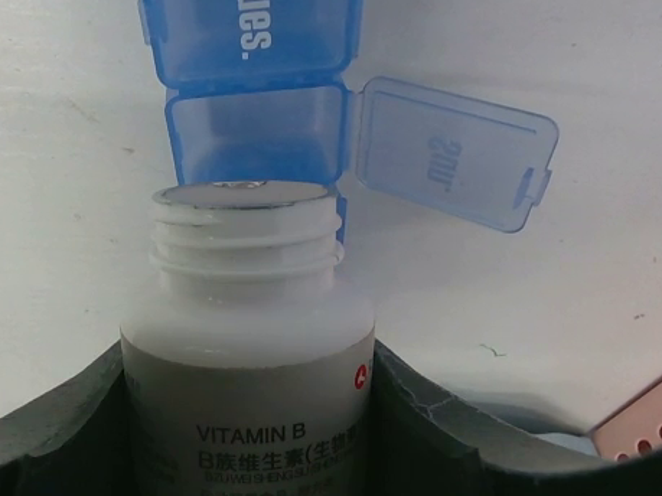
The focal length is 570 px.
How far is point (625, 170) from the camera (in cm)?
16.8
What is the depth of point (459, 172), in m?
0.114
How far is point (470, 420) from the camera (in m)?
0.087
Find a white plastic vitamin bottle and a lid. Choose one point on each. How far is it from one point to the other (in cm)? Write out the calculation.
White plastic vitamin bottle: pixel (248, 346), depth ≈ 9.2 cm
Lid: pixel (466, 157), depth ≈ 11.1 cm
Offset in the image plane ≈ 5.5 cm
Depth offset = 11.1 - 9.2 = 1.9 cm
Straight-line distance = √(offset in the image plane² + depth offset²) = √(5.5² + 1.9²) = 5.8 cm
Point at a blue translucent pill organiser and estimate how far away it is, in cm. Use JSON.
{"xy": [251, 10], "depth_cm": 10.0}
